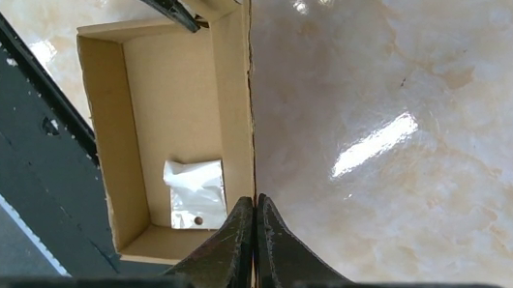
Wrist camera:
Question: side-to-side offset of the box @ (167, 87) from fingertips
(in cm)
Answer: left: 7.7 cm

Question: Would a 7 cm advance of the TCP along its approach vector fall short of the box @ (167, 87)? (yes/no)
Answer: yes

